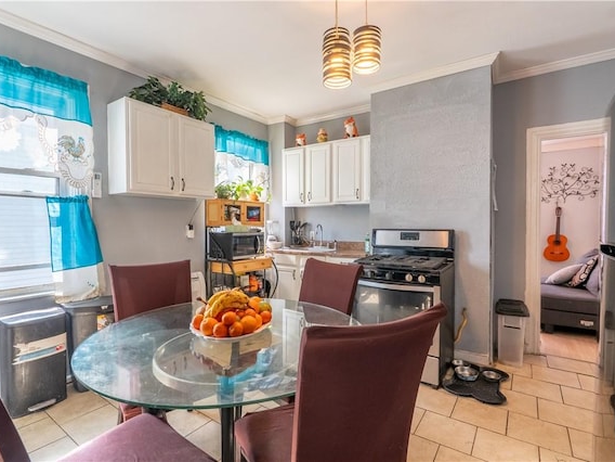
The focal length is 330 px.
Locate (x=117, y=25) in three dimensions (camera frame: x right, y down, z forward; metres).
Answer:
(-1.37, -1.48, 2.31)

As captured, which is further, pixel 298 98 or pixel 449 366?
pixel 298 98

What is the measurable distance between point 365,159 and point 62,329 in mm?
3191

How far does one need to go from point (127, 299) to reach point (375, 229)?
7.74 ft

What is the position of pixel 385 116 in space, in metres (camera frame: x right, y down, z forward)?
(0.80, -1.17, 3.35)

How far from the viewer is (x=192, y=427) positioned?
1.99 metres

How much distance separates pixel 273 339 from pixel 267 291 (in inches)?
104

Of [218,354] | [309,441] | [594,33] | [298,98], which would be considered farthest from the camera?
[298,98]

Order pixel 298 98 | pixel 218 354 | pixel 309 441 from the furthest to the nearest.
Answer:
pixel 298 98
pixel 218 354
pixel 309 441

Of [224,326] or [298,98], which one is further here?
[298,98]

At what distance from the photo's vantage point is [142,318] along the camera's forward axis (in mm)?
1789

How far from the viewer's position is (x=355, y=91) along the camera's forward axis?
357 cm

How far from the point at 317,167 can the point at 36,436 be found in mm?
3455

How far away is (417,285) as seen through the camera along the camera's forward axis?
2.57m

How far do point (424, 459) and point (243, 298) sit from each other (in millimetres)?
1316

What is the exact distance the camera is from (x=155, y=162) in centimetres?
284

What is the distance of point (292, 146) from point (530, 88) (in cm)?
274

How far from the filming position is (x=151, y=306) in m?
2.04

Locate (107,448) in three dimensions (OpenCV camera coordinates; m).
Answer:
(-0.69, 0.75, 1.10)

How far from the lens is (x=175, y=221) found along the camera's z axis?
335 centimetres

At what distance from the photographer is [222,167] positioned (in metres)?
3.89

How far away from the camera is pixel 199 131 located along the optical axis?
3.21 m

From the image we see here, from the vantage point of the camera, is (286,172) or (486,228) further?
(286,172)
